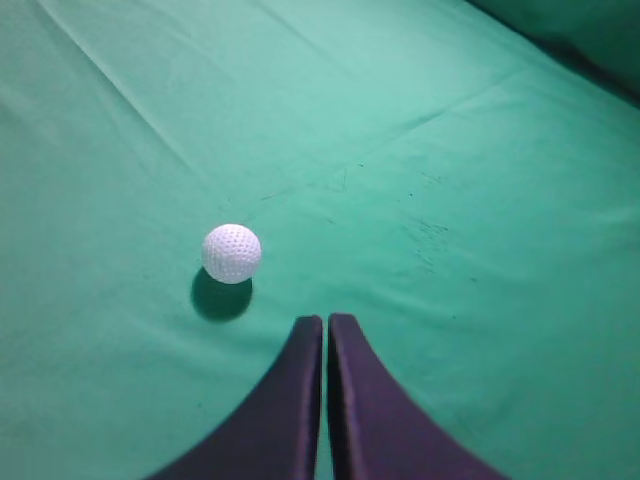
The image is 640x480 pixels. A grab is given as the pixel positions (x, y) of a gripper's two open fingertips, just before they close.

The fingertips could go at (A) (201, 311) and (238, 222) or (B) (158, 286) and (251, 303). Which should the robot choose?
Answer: A

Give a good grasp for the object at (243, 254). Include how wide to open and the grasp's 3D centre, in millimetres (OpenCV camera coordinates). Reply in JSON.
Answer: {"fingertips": [[184, 257], [271, 274]], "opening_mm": 60, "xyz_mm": [-63, 29, 337]}

